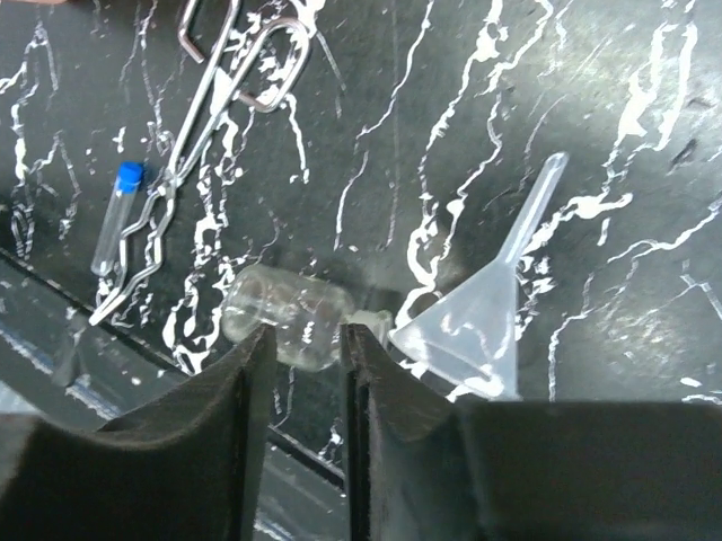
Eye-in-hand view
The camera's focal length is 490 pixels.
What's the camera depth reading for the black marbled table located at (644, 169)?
Relative to the camera, the black marbled table located at (644, 169) sits at a depth of 0.201m.

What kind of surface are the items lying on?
A dark, marble-patterned surface with white veins

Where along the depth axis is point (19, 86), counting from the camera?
In this image, the depth of point (19, 86) is roughly 0.323m.

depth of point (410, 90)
From the viewpoint of this photo, point (410, 90) is 0.228m away.

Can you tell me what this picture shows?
A gripper hovers over a dark marbled surface holding a clear glass bottle, a translucent funnel, metal tongs and a small capped tube.

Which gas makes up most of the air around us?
Nitrogen makes up most of the air, at about 78 percent.

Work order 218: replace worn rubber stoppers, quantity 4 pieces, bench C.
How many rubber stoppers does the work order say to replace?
The work order says to replace 4 pieces.

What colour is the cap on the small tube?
The cap on the small tube is blue.

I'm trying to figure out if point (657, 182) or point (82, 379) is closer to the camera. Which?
Between point (657, 182) and point (82, 379), the one that comes first in depth is point (657, 182).

